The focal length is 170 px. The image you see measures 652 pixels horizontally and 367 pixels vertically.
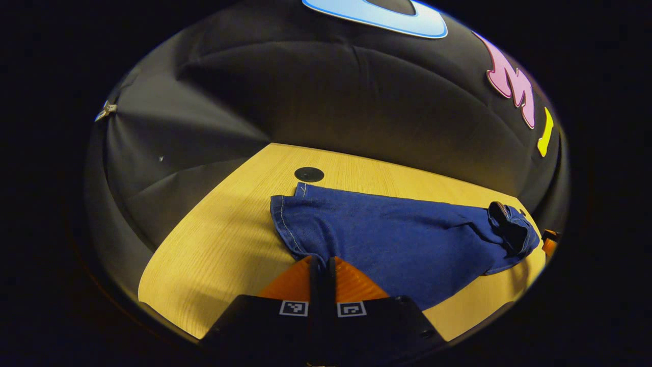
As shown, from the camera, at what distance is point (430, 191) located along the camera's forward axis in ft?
0.933

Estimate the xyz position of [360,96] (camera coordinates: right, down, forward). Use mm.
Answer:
(58, -168, 225)

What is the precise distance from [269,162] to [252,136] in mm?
106

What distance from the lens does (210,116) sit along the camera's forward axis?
0.831ft

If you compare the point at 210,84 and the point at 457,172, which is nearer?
the point at 210,84

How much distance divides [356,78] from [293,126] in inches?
6.60

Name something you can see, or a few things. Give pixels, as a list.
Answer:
- cuffs [286, 228]

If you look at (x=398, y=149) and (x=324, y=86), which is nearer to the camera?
(x=324, y=86)

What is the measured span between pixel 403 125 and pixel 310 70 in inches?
7.67

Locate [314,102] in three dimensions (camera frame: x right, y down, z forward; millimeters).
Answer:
(-20, -167, 250)

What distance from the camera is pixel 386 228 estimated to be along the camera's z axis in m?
0.195

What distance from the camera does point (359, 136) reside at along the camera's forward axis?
0.306 meters

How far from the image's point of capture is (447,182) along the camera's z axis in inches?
12.81

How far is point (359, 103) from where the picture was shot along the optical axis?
0.780 ft

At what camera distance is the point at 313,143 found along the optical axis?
34.7cm

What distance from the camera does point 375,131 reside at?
11.19 inches

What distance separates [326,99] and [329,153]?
0.138 metres
